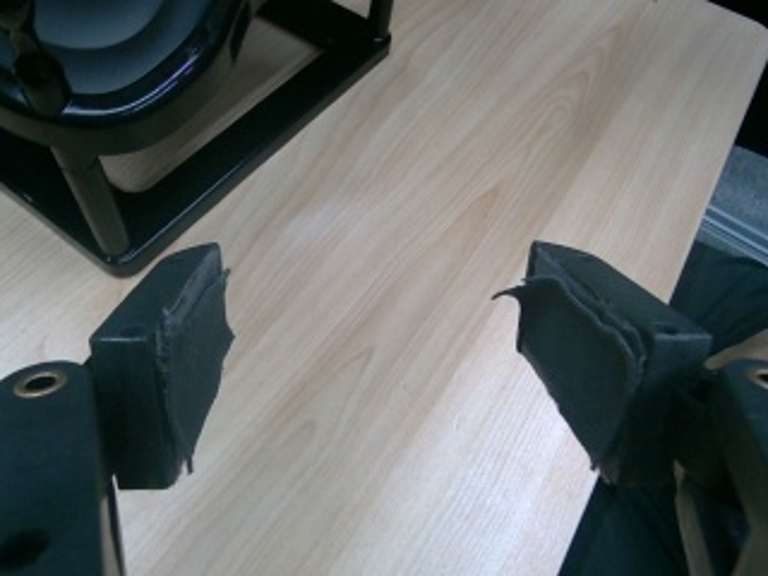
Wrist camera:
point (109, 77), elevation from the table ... 106 millimetres
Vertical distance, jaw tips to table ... 153 millimetres
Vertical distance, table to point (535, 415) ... 0 millimetres
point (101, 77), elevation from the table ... 106 millimetres
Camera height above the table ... 250 millimetres
